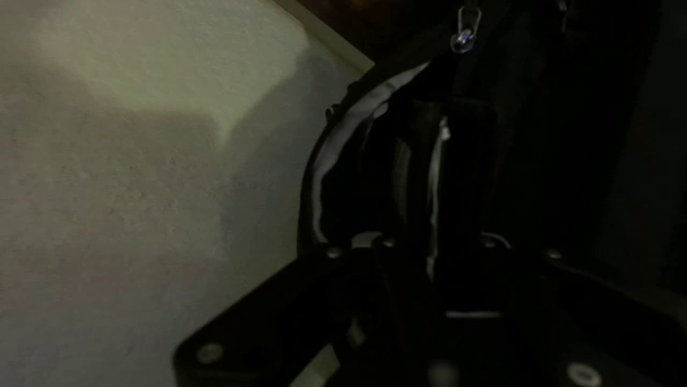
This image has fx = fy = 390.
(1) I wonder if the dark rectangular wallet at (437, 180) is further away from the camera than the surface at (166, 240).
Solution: no
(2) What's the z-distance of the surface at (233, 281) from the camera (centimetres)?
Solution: ~21.0 centimeters
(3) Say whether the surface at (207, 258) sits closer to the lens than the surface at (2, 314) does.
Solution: no
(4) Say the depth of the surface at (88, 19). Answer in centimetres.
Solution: ~26.6 centimeters
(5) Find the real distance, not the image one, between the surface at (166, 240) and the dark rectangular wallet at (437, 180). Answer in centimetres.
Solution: ~14.4 centimeters
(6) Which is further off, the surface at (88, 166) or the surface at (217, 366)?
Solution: the surface at (88, 166)
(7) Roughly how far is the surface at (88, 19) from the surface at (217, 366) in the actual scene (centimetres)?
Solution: ~28.3 centimeters
